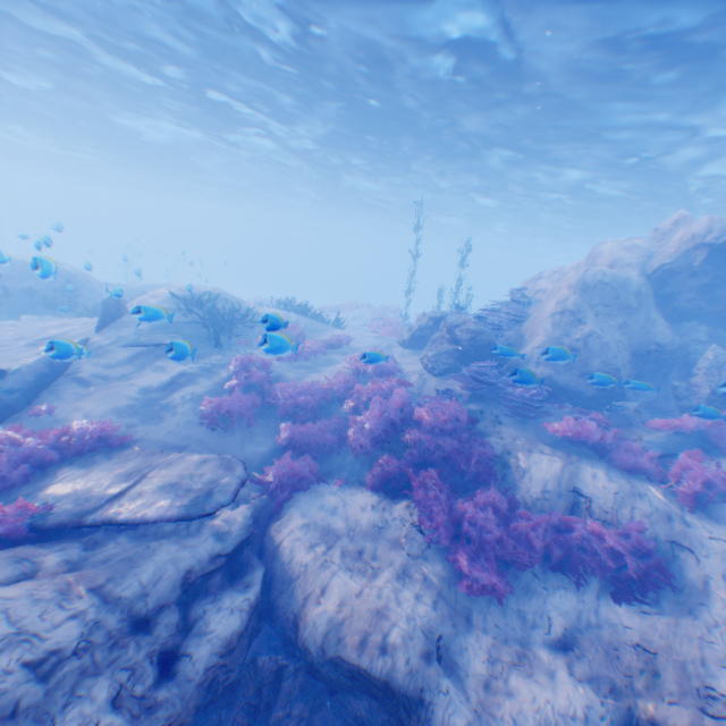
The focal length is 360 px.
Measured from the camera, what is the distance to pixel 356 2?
36.1 feet

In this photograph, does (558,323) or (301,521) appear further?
(558,323)

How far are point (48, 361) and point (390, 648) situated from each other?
10.9 meters

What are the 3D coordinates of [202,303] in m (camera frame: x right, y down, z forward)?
(-6.29, -2.33, 14.23)

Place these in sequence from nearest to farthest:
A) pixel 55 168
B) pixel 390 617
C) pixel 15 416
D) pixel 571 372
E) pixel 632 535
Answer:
pixel 390 617
pixel 632 535
pixel 15 416
pixel 571 372
pixel 55 168

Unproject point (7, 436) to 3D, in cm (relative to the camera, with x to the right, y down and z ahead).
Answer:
(-696, 143, 711)

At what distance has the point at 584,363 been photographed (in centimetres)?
1141

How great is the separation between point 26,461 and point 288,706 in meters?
6.51

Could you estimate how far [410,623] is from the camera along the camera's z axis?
5.78 metres

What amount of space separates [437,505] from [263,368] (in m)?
7.26

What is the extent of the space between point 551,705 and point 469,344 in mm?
9157

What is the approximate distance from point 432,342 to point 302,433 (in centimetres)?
737

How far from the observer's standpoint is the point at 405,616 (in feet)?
19.4

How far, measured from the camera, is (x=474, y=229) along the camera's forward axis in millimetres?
44156

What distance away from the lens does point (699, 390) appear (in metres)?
10.6

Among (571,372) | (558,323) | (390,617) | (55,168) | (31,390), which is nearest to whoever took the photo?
(390,617)

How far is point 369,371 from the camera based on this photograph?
1268cm

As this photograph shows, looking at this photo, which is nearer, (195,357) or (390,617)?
(390,617)

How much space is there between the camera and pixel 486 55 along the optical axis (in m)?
12.4

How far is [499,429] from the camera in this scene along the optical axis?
10055 millimetres

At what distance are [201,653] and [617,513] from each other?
8.13 m

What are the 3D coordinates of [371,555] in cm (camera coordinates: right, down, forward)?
(17, 393, 741)
